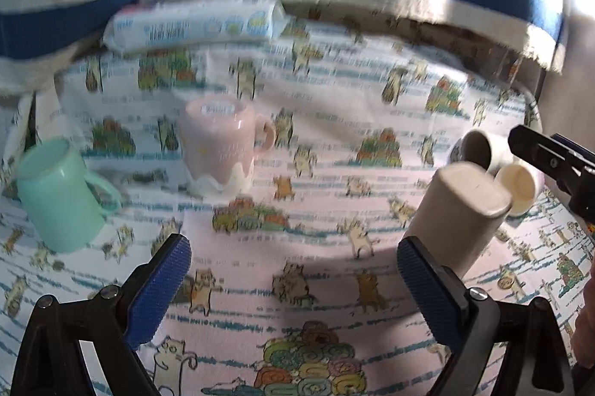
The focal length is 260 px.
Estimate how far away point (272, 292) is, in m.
0.194
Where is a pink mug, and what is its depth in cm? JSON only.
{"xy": [222, 149], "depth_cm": 24.7}
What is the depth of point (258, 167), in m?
0.337
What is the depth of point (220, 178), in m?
0.264
